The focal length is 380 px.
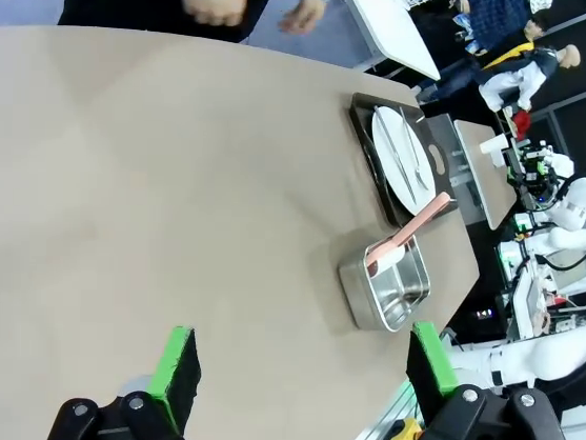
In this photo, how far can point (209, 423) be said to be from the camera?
13.02 inches

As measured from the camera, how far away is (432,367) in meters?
0.12

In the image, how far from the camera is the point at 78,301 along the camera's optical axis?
281 mm

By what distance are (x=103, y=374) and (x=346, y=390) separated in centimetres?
32.8

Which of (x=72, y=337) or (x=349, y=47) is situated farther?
(x=349, y=47)

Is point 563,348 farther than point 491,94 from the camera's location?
No

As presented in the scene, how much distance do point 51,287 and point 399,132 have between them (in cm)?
74.6

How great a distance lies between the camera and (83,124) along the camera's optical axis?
0.33 meters

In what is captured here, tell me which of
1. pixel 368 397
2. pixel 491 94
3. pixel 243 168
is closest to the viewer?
pixel 243 168

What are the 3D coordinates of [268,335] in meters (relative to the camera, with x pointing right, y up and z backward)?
(-0.028, -0.130, -0.419)

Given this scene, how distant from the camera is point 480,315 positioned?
2447mm

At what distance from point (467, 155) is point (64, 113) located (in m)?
1.87

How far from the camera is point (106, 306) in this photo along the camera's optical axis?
29.9 cm

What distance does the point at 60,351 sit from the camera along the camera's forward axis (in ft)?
0.84

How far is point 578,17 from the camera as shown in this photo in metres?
2.88

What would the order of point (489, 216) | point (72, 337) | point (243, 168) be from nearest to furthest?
point (72, 337) < point (243, 168) < point (489, 216)

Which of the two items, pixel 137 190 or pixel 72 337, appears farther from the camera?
pixel 137 190

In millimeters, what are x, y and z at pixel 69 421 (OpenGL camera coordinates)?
(-64, -57, -85)

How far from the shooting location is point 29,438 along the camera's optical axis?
0.21m

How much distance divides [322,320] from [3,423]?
39.0cm

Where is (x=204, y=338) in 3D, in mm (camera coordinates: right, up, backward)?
(-88, -117, -359)

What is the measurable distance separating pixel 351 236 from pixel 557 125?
4230 millimetres

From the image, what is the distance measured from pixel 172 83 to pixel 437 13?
2.76m
